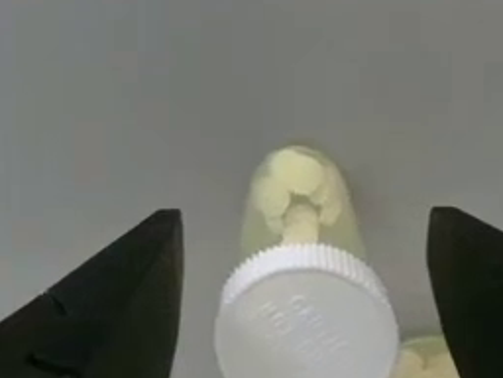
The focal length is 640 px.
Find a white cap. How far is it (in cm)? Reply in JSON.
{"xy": [305, 323], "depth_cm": 8.4}
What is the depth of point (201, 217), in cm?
15.3
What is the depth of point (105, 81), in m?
0.144
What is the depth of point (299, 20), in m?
0.139
